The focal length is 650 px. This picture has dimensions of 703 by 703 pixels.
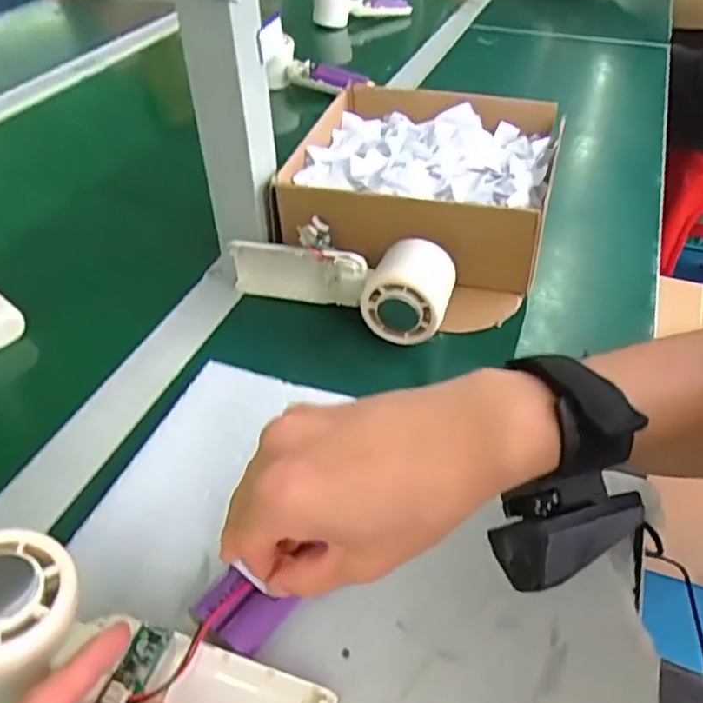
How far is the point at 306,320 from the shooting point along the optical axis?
47.8 centimetres

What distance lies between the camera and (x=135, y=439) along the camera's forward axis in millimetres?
394

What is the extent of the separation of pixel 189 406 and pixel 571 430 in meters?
0.237

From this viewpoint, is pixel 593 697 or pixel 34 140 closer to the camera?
pixel 593 697

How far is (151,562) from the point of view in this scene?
325mm

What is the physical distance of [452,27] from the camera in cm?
110.6

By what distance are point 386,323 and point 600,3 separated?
107.6 centimetres

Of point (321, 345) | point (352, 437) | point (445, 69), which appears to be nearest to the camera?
point (352, 437)

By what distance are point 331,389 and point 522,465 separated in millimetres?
176

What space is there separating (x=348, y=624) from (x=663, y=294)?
3.480 feet

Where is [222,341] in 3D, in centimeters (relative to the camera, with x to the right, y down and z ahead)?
(-8.9, -0.7, 44.6)

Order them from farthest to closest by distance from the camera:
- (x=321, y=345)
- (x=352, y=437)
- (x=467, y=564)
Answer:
(x=321, y=345), (x=467, y=564), (x=352, y=437)

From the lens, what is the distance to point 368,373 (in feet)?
1.381

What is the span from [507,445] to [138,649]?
0.560 ft

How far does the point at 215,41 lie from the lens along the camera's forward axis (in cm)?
41.3

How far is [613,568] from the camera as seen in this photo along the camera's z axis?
31.5 centimetres

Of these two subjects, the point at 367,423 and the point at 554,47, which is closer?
the point at 367,423

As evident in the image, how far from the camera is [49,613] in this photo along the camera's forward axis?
0.835 feet

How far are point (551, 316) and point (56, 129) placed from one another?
55.3cm

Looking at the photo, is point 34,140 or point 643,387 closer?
point 643,387

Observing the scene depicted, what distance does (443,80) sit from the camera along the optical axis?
991 mm

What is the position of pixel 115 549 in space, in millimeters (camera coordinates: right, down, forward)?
(-119, 100, 330)

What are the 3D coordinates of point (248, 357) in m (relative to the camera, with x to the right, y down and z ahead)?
(-0.069, 0.004, 0.432)
